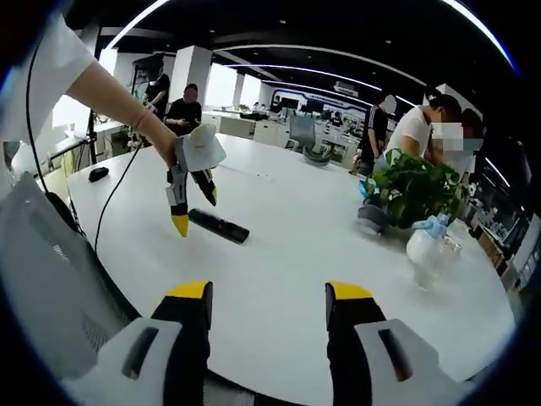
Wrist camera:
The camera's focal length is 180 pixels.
Camera-wise, the spot at pixel <276, 337> or the spot at pixel <276, 109>, which is closer? Tell me briefly. -> The spot at pixel <276, 337>, I think.
Camera-wise, the spot at pixel <338, 232> or the spot at pixel <187, 131>, which is closer? Tell me briefly. -> The spot at pixel <338, 232>, I think.
Camera-wise, the spot at pixel <357, 272> or the spot at pixel <379, 251>, which is closer? Tell me briefly. -> The spot at pixel <357, 272>, I think.
please estimate depth for the spot at pixel <282, 86>
Tell me briefly. -> About 5156 mm.
